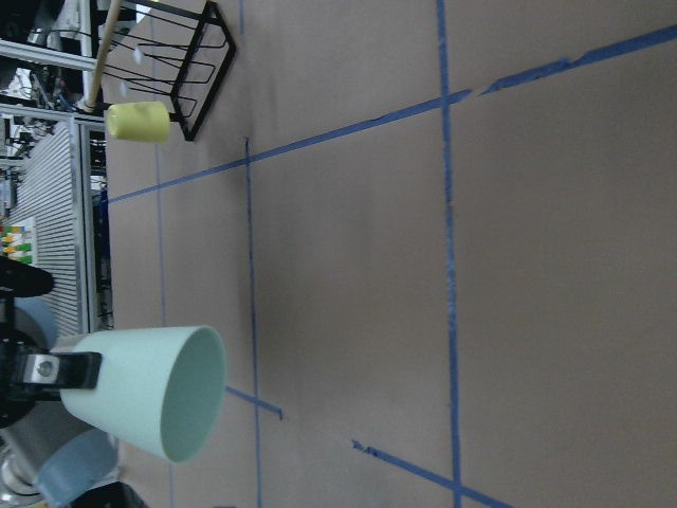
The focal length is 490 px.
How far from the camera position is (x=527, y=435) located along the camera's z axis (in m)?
0.44

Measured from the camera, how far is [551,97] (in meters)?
0.41

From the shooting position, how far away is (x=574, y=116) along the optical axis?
15.76 inches

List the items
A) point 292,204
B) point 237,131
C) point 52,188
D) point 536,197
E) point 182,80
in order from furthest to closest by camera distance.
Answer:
point 52,188 > point 182,80 > point 237,131 > point 292,204 > point 536,197

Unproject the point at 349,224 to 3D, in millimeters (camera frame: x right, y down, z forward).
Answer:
(12, -35, 619)

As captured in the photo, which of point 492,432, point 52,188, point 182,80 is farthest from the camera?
point 52,188

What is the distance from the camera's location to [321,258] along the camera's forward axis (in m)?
0.67

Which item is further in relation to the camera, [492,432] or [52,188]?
[52,188]

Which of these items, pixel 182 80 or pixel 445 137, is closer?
pixel 445 137

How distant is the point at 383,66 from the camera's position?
1.850 feet

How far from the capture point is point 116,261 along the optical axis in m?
1.39

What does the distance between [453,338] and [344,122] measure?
0.30m

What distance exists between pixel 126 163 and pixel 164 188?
272 millimetres

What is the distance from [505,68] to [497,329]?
24.2cm

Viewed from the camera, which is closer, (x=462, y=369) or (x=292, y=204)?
(x=462, y=369)

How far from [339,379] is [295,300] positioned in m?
0.14

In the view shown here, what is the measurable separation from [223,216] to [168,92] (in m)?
0.36

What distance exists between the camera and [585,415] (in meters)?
0.40

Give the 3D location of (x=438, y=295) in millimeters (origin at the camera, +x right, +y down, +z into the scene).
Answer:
(104, 46, 515)

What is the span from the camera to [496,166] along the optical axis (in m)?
0.46

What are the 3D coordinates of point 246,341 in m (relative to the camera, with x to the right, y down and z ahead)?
(-0.159, 0.152, 0.838)

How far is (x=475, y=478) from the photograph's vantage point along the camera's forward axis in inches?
19.23

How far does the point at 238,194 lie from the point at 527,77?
1.745ft
